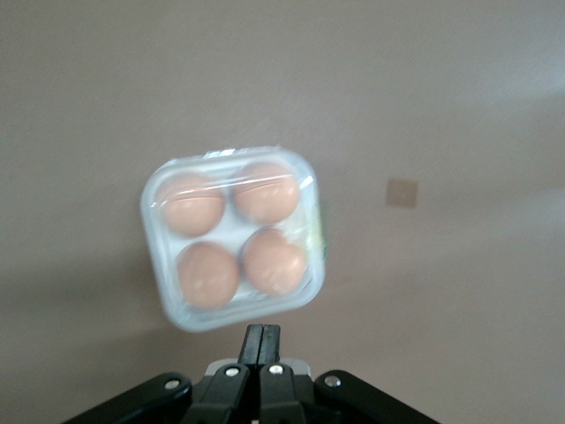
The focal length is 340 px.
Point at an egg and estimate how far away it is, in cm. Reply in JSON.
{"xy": [274, 261], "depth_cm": 22.9}
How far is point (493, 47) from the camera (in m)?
0.314
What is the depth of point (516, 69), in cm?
32.1
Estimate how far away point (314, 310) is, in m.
0.279
